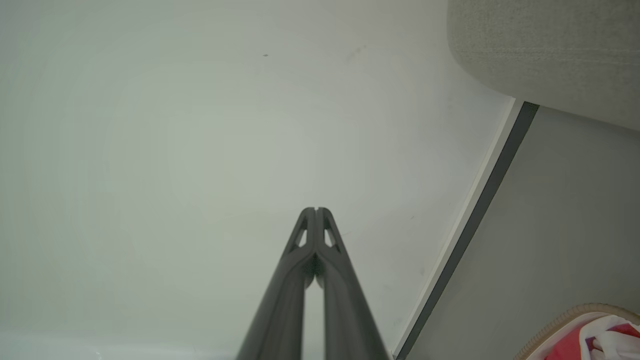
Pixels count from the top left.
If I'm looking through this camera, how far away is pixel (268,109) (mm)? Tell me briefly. Pixel (268,109) is at a depth of 494 millimeters.
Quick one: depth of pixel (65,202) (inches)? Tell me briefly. From where the picture was taken, pixel (65,202) is about 22.7 inches away.
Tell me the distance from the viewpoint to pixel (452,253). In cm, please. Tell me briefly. The distance from the camera to pixel (452,253) is 68.6 centimeters.
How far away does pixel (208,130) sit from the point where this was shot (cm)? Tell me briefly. From the lens, pixel (208,130) is about 51.4 centimeters away.
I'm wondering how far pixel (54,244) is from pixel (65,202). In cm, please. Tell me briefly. The distance separating pixel (65,202) and pixel (54,244) is roughly 16.4 centimeters.
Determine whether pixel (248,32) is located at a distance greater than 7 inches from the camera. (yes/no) Yes
